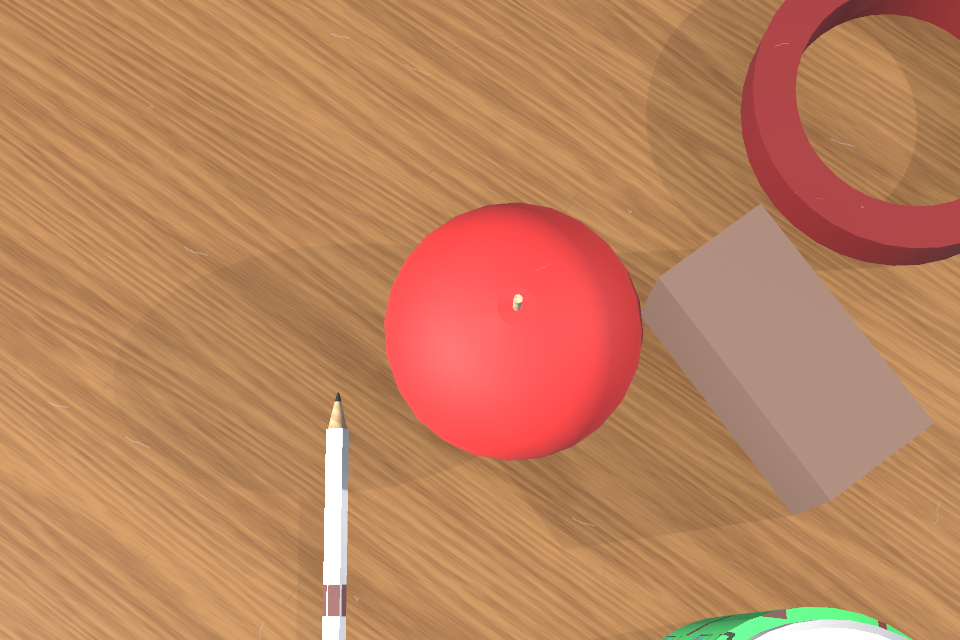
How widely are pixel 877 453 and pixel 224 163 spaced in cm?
23.5

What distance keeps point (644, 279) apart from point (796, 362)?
0.076 metres

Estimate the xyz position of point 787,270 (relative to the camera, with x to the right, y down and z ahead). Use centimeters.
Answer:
(9.2, -1.5, 47.4)

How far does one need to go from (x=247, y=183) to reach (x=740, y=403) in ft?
0.596

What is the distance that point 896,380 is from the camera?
1.534ft

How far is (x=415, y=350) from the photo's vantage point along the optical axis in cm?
46.2

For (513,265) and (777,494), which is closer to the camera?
(513,265)

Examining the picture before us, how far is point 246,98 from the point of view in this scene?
0.540m

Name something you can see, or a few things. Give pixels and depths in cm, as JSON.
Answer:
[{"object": "block", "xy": [781, 362], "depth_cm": 46.8}]

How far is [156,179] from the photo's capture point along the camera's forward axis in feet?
1.752

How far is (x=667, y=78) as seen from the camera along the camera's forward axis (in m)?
0.543

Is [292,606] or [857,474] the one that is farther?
[292,606]

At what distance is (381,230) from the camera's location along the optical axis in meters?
0.531

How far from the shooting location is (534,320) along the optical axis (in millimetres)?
451

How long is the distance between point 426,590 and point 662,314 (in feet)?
0.382

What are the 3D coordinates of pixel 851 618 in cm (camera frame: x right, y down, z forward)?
(9.0, 7.3, 38.4)

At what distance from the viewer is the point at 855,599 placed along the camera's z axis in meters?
0.508
